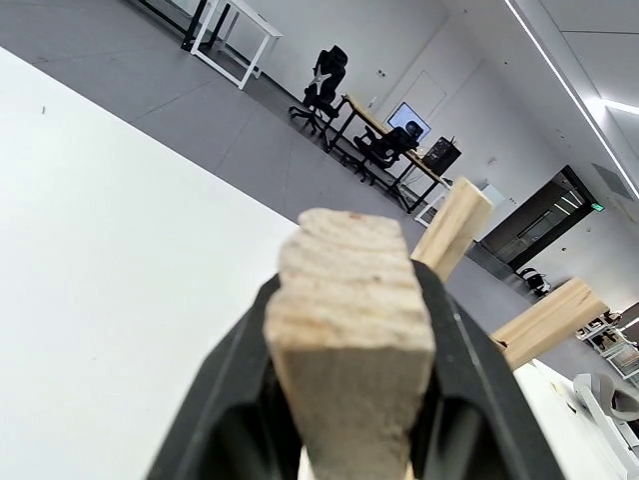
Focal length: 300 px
- I'm trying to figure out if point (90, 115) or point (296, 425) is closer to the camera. Which?
- Point (296, 425)
- how far point (260, 297) from point (90, 115)
(in centimeters) No need to be exact.
- 48 cm
- Need depth of point (260, 297) from the camera. (in centimeters) No need to be exact.
- 7 cm
- Tell me how far into the scene point (327, 385) sits, measured from the camera. (in centimeters) No need to be exact.
- 6 cm
- In this picture, how far from the camera is point (399, 426) in centimeters? No need to be exact.
- 6 cm
- how far is point (352, 415) from point (327, 385) in real life
(in centimeters) No need to be exact.
- 1 cm
- Give me the depth of point (352, 415). (in centimeters) No need to be exact.
- 6 cm
- How far is point (296, 398) from me, looking through this camera in centimeters? No need to be exact.
- 6 cm
